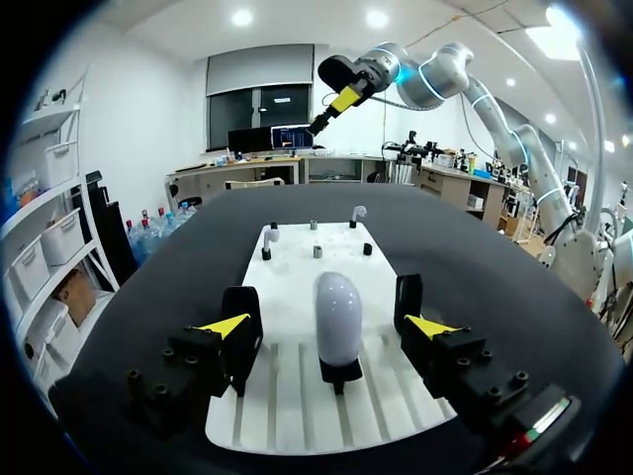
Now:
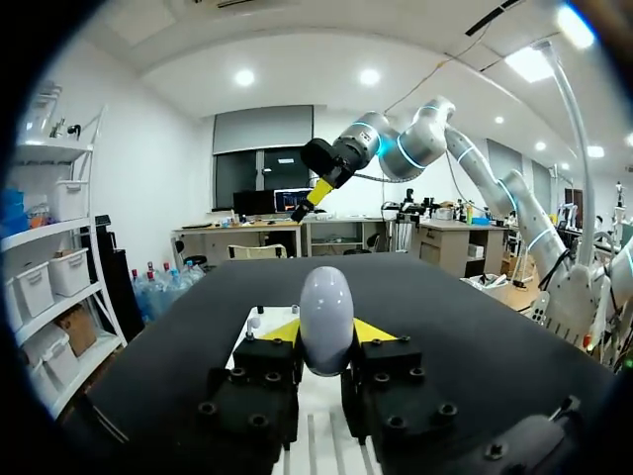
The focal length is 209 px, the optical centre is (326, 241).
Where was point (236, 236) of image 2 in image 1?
[232, 173]
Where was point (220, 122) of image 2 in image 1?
[213, 63]
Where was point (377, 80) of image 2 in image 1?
[385, 23]
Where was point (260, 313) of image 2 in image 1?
[274, 229]
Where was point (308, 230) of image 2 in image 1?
[305, 165]
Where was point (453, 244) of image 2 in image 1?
[454, 191]
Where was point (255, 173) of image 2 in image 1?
[251, 111]
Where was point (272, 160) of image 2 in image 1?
[268, 100]
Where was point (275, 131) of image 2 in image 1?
[273, 69]
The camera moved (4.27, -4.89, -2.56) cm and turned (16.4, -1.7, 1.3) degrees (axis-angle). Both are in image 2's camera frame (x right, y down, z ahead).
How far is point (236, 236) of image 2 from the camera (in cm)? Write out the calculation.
Same point in image 1: (232, 173)
Lens distortion: too large to triangulate
Estimated depth ~ 264.4 cm
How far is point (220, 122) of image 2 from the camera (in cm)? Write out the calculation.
Same point in image 1: (213, 63)
Lens distortion: too large to triangulate
Estimated depth ~ 257.6 cm
